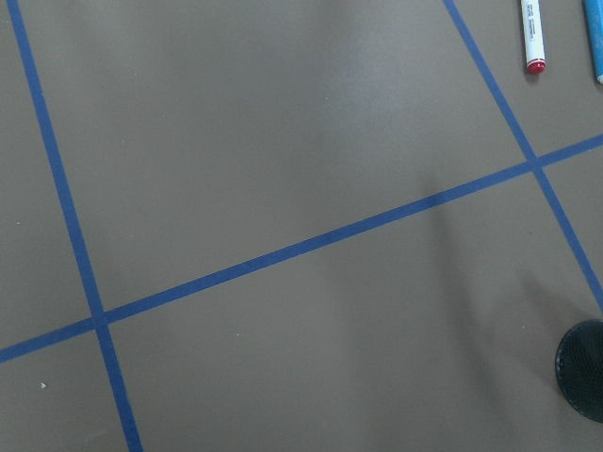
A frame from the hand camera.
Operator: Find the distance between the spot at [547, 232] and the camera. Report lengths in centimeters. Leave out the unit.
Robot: 39.0
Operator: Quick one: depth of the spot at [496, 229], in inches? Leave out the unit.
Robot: 15.3
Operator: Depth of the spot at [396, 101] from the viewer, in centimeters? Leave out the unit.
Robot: 40.9
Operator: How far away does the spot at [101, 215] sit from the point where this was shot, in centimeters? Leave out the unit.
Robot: 37.1
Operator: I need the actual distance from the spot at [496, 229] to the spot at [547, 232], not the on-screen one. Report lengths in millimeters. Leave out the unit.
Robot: 48
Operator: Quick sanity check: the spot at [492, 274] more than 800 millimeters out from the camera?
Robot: No
